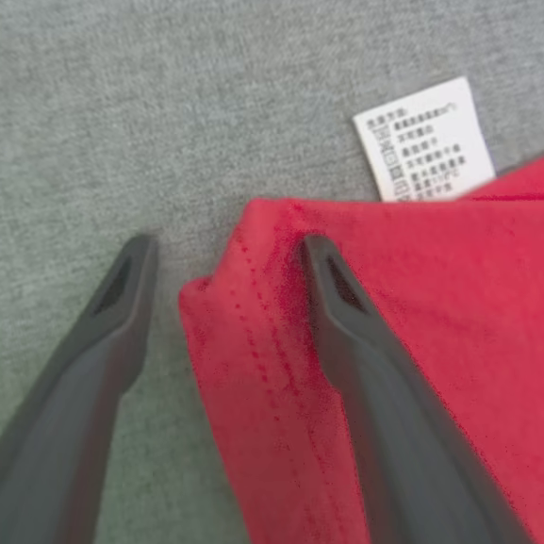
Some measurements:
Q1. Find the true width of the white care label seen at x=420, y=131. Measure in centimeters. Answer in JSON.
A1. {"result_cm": 2.5}

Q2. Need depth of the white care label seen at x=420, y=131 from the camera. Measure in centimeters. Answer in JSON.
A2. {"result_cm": 9.7}

